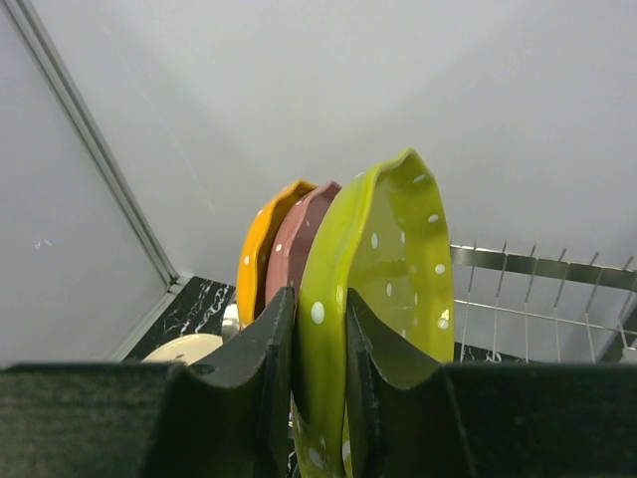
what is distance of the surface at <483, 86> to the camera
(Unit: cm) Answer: around 44.1 centimetres
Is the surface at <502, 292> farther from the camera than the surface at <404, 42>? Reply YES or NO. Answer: YES
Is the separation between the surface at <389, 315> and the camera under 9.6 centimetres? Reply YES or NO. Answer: NO
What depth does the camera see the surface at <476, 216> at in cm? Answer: around 55.9 centimetres
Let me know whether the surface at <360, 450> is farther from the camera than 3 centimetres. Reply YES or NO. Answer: YES
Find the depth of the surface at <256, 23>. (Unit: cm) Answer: around 49.6 centimetres
